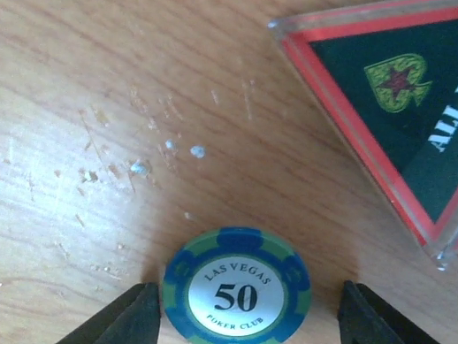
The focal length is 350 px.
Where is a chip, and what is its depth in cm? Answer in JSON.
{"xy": [235, 289], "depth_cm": 9.1}
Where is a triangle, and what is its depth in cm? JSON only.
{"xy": [421, 100], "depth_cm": 7.4}
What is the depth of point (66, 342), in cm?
6.0
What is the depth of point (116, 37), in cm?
7.5
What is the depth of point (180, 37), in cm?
7.5
